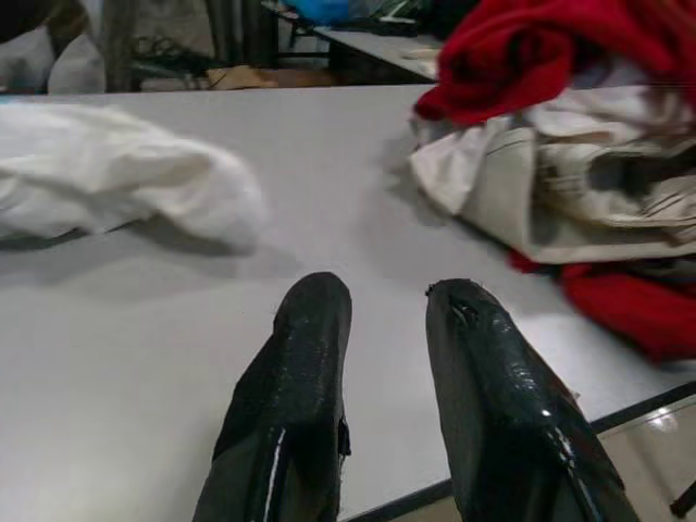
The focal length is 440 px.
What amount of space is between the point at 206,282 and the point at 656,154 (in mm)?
335

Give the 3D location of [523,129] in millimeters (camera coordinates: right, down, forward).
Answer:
(132, -101, 339)

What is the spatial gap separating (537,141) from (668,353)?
6.72 inches

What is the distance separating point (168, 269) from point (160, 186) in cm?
6.7

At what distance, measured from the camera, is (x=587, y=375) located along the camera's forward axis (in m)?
0.273

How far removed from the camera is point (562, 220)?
326 millimetres

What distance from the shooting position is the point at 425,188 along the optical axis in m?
0.373

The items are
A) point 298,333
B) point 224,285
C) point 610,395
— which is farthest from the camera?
point 224,285

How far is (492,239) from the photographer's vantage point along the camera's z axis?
1.284 ft

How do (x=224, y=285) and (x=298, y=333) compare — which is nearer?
(x=298, y=333)

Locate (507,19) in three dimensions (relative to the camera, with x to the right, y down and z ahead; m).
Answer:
(0.116, -0.180, 0.326)

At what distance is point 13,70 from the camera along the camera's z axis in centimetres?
108.3

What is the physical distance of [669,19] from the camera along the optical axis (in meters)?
0.309

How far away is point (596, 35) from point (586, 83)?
37 millimetres

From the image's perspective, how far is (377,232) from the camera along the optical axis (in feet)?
1.278

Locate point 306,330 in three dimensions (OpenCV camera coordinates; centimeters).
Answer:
(-0.7, 1.1, 7.2)

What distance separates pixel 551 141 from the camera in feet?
1.093

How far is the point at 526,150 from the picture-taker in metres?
0.334

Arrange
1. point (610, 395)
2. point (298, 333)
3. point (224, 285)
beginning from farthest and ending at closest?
point (224, 285), point (610, 395), point (298, 333)

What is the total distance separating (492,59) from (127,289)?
1.057ft

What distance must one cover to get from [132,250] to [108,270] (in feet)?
0.085

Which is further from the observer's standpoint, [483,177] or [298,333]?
[483,177]

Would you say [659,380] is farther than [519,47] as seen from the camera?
No
